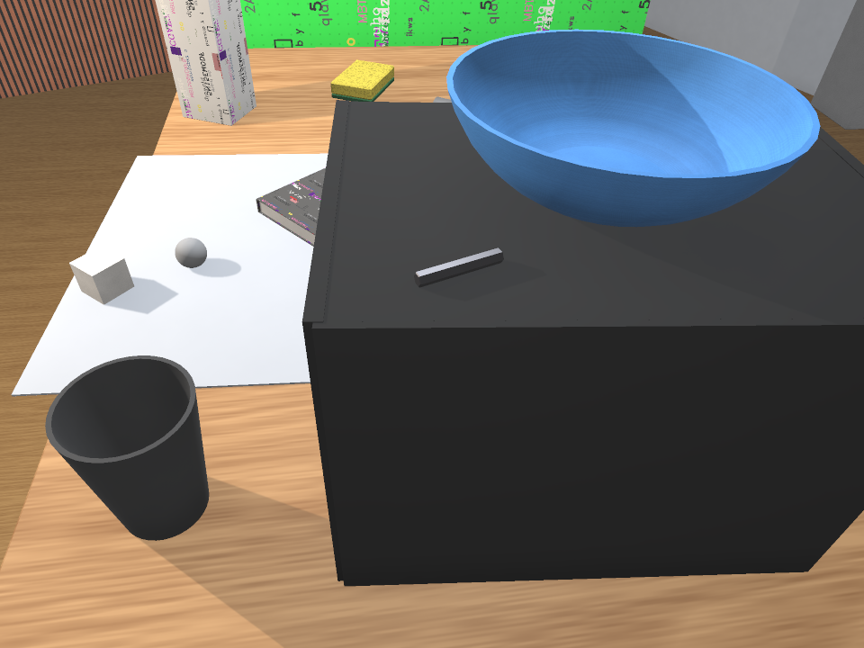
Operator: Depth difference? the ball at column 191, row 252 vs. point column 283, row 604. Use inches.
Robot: approx. 8.7 in
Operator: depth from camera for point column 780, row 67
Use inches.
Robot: approx. 136.6 in
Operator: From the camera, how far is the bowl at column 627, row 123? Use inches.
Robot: approx. 14.6 in
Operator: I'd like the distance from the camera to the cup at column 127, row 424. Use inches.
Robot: approx. 16.4 in
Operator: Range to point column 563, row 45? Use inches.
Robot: approx. 14.5 in
